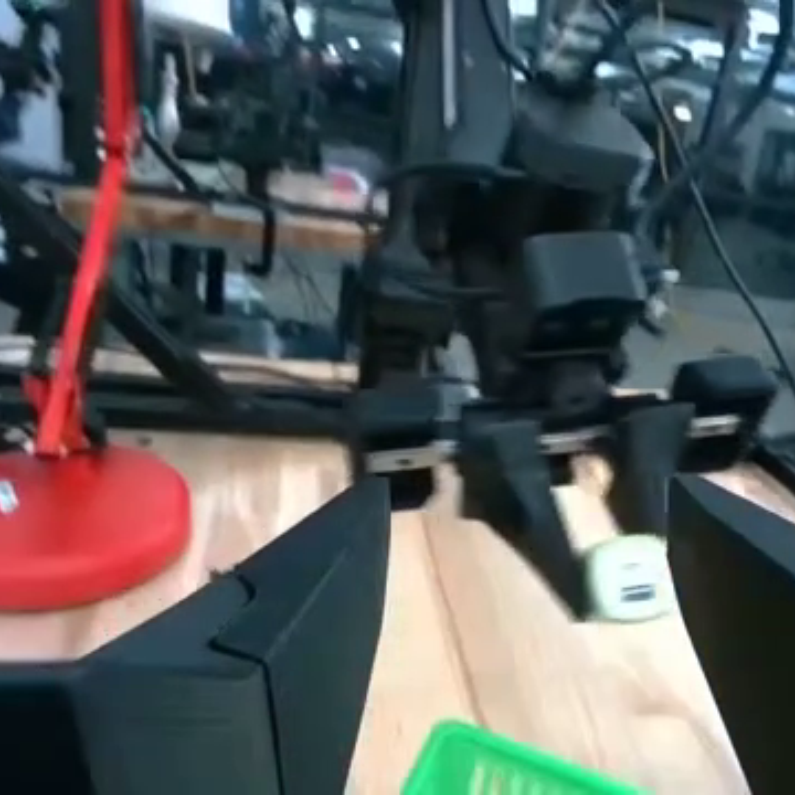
I need the approach-axis distance from the fingertips to the green tray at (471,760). Use cm. Roughly is fine.
Answer:
10 centimeters
What's the image-vertical offset of the green tray from the gripper's line in the wrist camera? Use cm. Roughly is fine.
Answer:
17 centimeters down
to reach the green tray do the jaws go right? True or false?
Answer:
False
